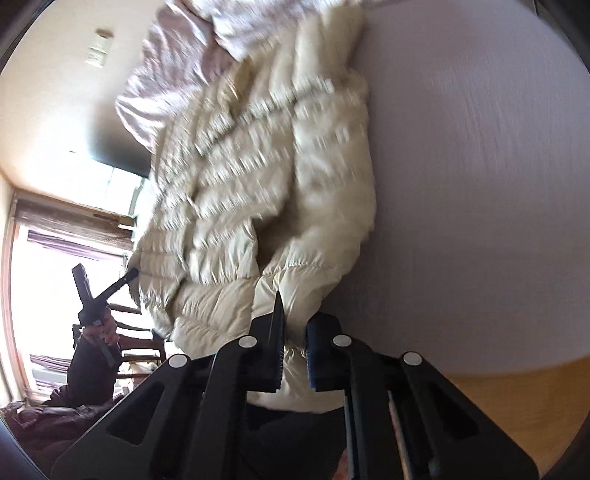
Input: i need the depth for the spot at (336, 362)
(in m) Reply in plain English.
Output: 0.070 m.
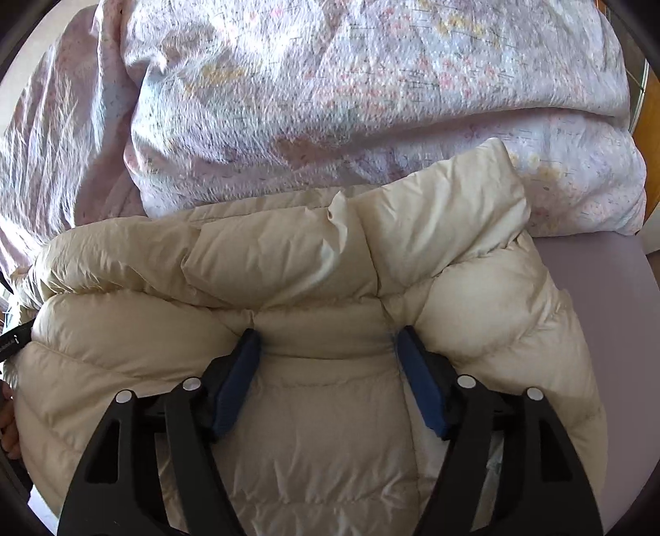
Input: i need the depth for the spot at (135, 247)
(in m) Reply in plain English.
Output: 0.095 m.
